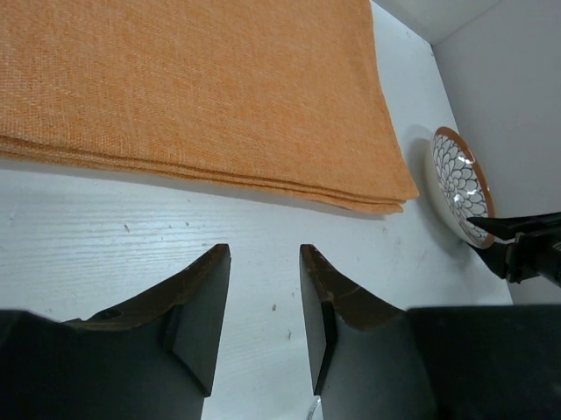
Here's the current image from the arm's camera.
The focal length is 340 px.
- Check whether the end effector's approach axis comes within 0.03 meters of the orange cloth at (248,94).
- nope
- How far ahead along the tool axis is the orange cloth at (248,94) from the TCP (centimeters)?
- About 20.8 centimeters.
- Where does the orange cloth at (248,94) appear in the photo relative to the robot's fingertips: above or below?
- Above.
